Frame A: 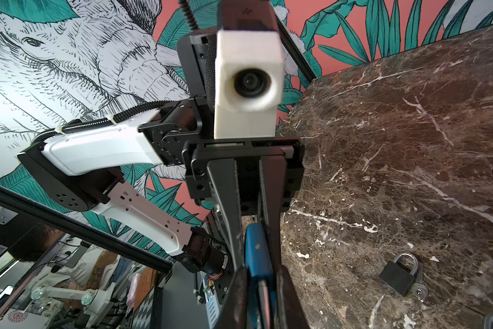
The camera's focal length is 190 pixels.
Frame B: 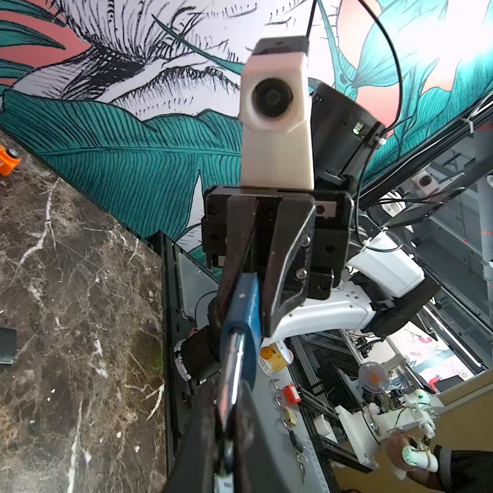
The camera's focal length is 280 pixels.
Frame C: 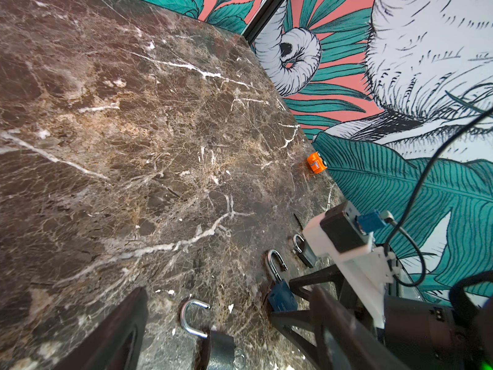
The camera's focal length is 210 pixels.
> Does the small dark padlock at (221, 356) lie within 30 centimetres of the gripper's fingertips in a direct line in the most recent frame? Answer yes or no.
Yes
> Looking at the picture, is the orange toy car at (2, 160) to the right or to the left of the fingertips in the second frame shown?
left
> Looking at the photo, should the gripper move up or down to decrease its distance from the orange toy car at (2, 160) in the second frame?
up
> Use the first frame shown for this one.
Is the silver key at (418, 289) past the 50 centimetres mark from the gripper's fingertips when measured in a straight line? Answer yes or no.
No
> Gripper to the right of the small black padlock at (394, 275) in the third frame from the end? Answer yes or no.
No
